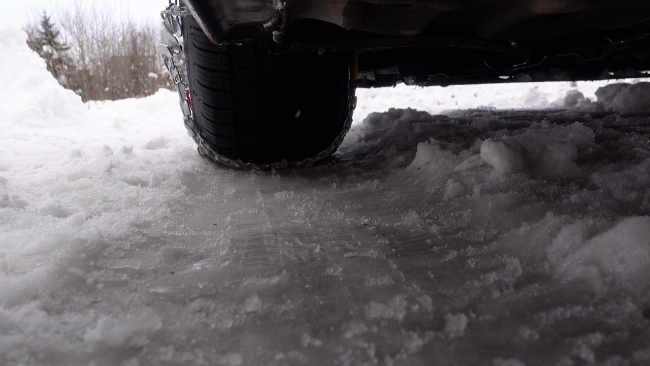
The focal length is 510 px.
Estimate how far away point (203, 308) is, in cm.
37.2
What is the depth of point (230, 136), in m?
0.659
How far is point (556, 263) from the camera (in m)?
0.396
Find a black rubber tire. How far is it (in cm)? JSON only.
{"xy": [264, 99], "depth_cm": 63.3}
